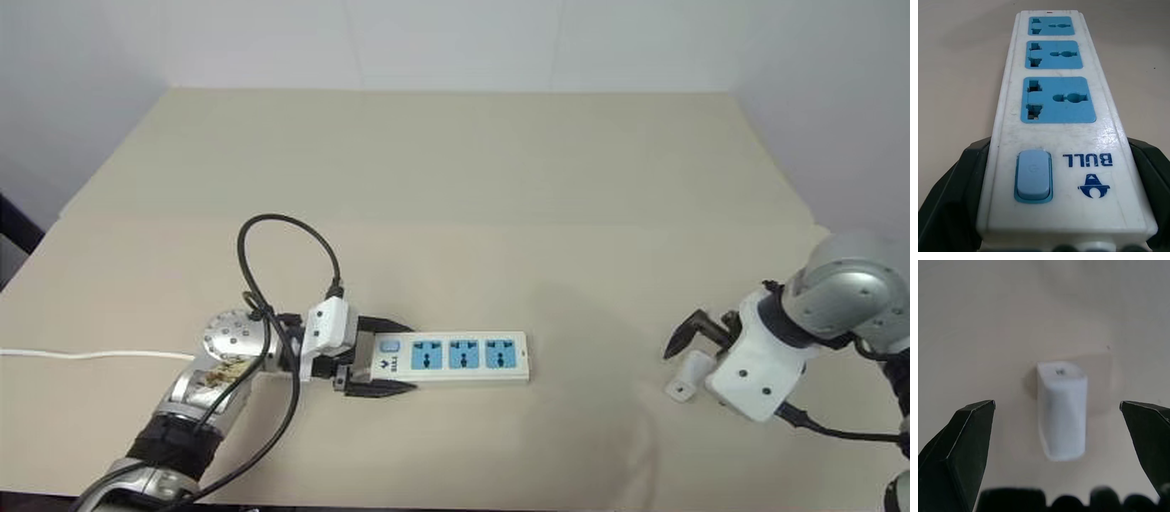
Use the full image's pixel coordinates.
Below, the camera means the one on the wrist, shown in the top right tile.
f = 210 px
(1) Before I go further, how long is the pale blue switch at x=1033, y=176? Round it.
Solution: 2 cm
